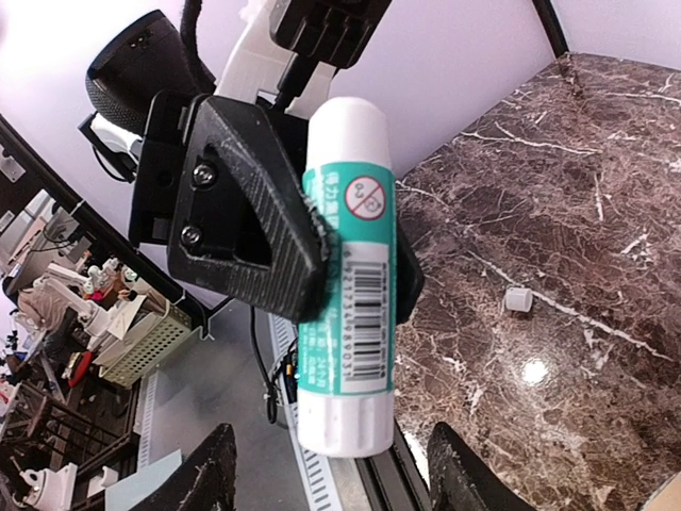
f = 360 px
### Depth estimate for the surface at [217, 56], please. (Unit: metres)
0.52 meters.

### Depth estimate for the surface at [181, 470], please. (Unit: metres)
0.07 meters.

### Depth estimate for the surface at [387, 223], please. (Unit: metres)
0.08 meters.

